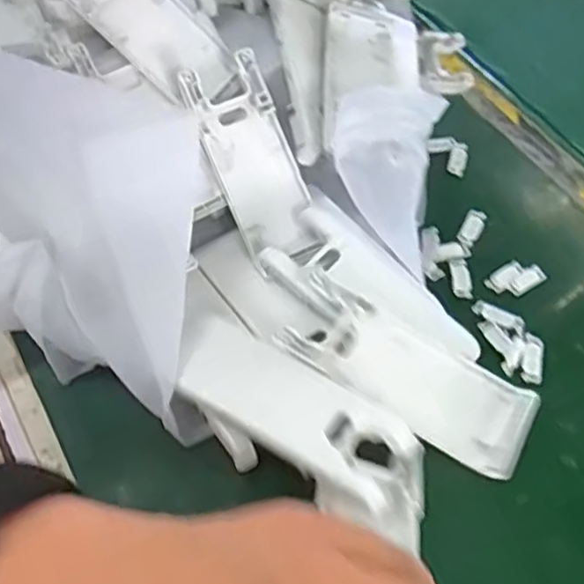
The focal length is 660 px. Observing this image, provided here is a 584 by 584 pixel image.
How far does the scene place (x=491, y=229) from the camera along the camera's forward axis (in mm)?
361

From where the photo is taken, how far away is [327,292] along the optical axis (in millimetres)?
287

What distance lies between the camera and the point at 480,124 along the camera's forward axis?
40.4cm

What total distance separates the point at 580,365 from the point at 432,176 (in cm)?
12.7

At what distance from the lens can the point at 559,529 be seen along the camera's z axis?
28.8 cm

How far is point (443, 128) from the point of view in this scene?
0.393m

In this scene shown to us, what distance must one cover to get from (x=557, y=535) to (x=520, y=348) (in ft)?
0.260

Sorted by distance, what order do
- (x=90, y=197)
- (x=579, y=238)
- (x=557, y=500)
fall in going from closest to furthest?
1. (x=90, y=197)
2. (x=557, y=500)
3. (x=579, y=238)

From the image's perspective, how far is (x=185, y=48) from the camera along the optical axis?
0.319 m

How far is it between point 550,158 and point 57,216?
290 mm

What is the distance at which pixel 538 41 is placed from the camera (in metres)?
0.732

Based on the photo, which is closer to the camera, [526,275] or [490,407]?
[490,407]

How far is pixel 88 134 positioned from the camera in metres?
0.253

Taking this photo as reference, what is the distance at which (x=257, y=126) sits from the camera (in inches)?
12.63

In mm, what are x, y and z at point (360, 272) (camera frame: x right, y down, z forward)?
(31, -9, 301)

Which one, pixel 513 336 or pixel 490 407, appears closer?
pixel 490 407

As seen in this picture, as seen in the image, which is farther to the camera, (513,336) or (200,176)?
(513,336)

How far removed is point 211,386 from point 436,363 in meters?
0.097

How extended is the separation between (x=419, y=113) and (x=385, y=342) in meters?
0.112

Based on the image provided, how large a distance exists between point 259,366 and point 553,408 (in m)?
0.139

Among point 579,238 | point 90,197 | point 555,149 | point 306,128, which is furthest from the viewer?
point 555,149

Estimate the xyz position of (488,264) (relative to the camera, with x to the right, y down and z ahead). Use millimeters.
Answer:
(102, -15, 349)

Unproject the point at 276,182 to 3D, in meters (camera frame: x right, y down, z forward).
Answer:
(-0.008, -0.055, 0.325)
